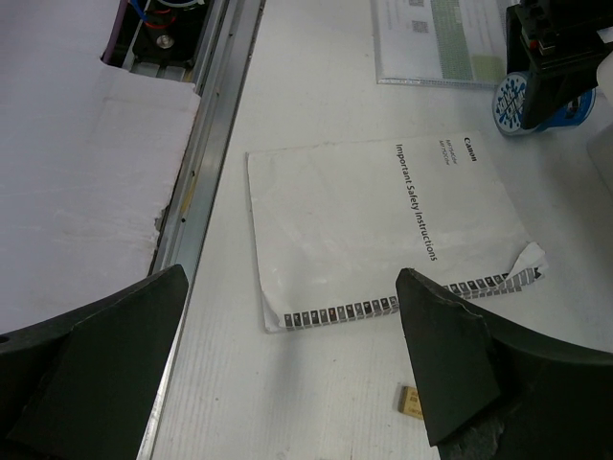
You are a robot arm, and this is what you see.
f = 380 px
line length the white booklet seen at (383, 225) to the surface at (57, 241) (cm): 31
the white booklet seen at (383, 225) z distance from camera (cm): 36
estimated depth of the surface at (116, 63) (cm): 42
